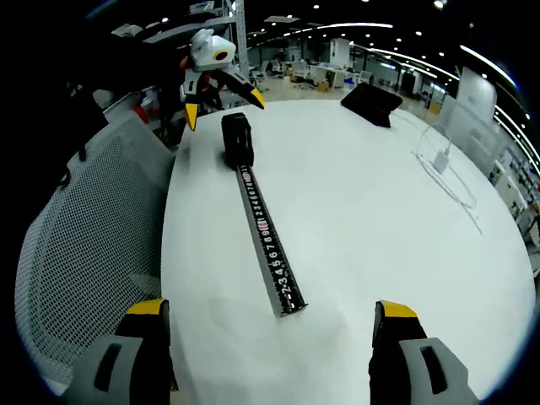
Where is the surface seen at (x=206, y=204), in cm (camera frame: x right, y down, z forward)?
(-9.3, -1.3, 24.2)

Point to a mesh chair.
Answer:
(85,245)

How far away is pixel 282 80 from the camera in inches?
146.86

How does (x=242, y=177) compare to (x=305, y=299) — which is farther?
(x=242, y=177)

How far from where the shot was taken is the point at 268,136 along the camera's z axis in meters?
0.364

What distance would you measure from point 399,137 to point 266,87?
3.887 metres

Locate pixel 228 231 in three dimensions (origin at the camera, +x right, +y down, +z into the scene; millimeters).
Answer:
(-53, 22, 213)

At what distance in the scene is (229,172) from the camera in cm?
28.7

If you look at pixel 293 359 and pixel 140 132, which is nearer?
pixel 293 359

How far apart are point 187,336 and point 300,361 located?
0.110 m

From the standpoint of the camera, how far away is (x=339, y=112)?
1.615 ft

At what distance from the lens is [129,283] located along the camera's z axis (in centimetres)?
14.9

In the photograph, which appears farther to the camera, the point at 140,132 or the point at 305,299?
the point at 140,132

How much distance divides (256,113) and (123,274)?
1.669 feet

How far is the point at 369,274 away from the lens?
0.171 meters

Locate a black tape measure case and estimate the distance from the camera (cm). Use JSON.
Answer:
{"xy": [237, 136], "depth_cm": 26.5}

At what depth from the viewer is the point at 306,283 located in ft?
0.558

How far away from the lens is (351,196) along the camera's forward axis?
0.247 meters

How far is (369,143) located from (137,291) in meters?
0.517
